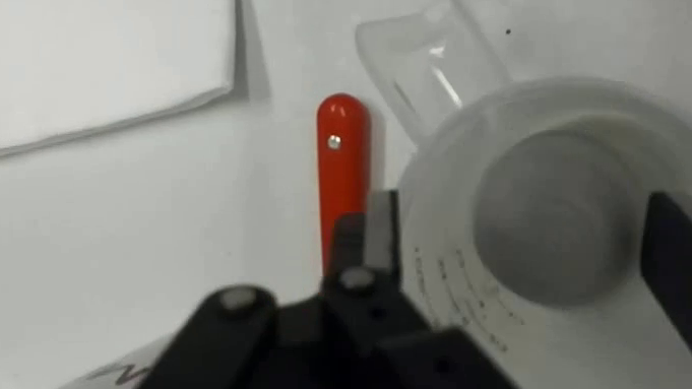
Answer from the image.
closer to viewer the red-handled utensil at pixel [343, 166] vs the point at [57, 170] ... red-handled utensil at pixel [343, 166]
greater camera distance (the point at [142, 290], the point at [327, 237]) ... point at [142, 290]
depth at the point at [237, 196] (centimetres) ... 29
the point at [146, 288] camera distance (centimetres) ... 32
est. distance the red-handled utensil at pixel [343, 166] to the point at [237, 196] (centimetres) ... 5
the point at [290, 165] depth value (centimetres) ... 28
